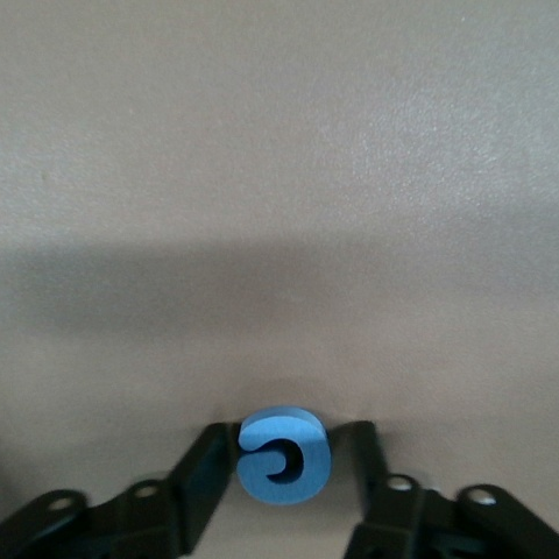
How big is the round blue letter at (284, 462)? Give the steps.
Real size ≈ 3.3 cm
Edge pixels: (284, 407), (284, 504)
Size in pixels = 504 − 407 = 97 px
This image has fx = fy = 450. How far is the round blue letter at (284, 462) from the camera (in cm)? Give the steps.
Distance from the camera = focal length × real size / size in pixels = 450 × 3.3 / 97 = 15.3 cm
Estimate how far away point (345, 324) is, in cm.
14.9
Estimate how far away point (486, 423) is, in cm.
15.4
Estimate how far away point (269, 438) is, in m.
0.147
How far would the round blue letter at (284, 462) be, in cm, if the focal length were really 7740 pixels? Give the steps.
Distance from the camera = focal length × real size / size in pixels = 7740 × 3.3 / 97 = 263.3 cm
